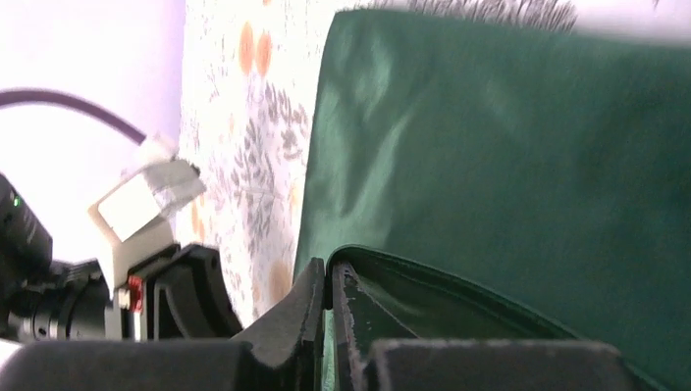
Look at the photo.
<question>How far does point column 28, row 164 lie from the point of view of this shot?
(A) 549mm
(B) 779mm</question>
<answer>A</answer>
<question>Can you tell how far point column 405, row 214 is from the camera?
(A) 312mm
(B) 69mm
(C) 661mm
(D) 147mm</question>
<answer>D</answer>
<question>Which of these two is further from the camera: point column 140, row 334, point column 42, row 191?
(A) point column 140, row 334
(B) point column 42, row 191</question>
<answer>B</answer>
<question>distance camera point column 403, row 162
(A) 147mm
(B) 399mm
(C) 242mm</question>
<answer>A</answer>
